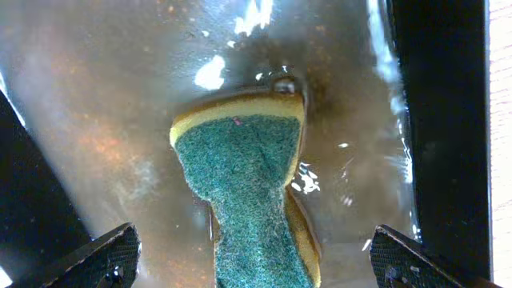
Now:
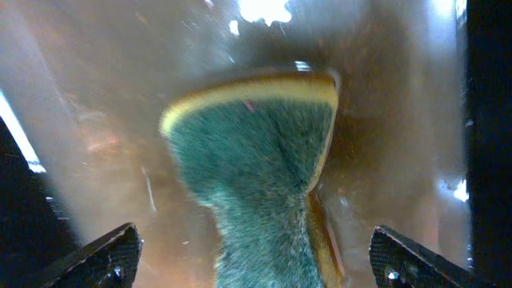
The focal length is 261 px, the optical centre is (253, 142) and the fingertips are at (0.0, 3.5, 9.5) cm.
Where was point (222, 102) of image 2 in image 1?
[216, 119]
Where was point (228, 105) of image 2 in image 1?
[221, 121]
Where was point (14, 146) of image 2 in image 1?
[38, 157]
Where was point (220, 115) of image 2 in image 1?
[215, 129]
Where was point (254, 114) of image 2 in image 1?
[240, 128]
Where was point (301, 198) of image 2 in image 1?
[279, 190]
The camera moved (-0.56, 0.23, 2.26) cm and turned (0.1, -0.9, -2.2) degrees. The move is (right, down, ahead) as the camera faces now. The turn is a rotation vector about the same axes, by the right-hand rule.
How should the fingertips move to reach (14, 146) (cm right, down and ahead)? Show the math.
Same point in image 1: (38, 157)
Lens distortion: small
Without the rotation = (38, 157) rotated by (-0.1, 0.9, 2.2) degrees = (44, 149)
Parallax in x = 44 − 14 = 30 px
Pixels from centre = 44 − 253 = -209 px
Depth = (focal length × move right − pixels from centre × move ahead) ÷ parallax = (261 × (-0.56) − (-209) × 2.26) ÷ 30 = (-146.16 − (-472.34)) ÷ 30 = 326.18 ÷ 30 = 10.9 cm
Right of the camera = (x − centre x) × depth ÷ focal length = (14 − 253) × 10.9 ÷ 261 = -10.0 cm
Down from the camera = (y − centre y) × depth ÷ focal length = (146 − 142) × 10.9 ÷ 261 = 0.2 cm
Offset = (right, down, depth) − fingertips = (-10.0, 0.2, 10.9) − (0.0, 3.5, 9.5) = (-10.0, -3.3, 1.4) cm
Between the fingers? no
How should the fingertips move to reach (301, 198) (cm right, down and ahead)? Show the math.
Same point in image 1: (279, 190)
Lens distortion: small
Without the rotation = (279, 190) rotated by (-0.1, 0.9, 2.2) degrees = (281, 192)
Parallax in x = 281 − 301 = -20 px
Pixels from centre = 281 − 253 = 28 px
Depth = (focal length × move right − pixels from centre × move ahead) ÷ parallax = (261 × (-0.56) − 28 × 2.26) ÷ (-20) = (-146.16 − 63.28) ÷ (-20) = -209.44 ÷ (-20) = 10.5 cm
Right of the camera = (x − centre x) × depth ÷ focal length = (301 − 253) × 10.5 ÷ 261 = 1.9 cm
Down from the camera = (y − centre y) × depth ÷ focal length = (198 − 142) × 10.5 ÷ 261 = 2.3 cm
Offset = (right, down, depth) − fingertips = (1.9, 2.3, 10.5) − (0.0, 3.5, 9.5) = (1.9, -1.2, 1.0) cm
Between the fingers? maybe
